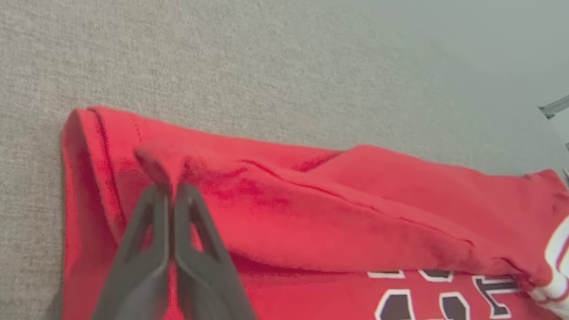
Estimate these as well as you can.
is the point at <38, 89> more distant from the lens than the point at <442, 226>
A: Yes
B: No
B
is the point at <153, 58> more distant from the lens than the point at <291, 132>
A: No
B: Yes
A
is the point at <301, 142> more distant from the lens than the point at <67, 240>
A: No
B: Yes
B
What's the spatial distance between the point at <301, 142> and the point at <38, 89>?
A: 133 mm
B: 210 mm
A
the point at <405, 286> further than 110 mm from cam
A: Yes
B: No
A
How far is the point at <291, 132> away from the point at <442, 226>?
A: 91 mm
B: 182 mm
A
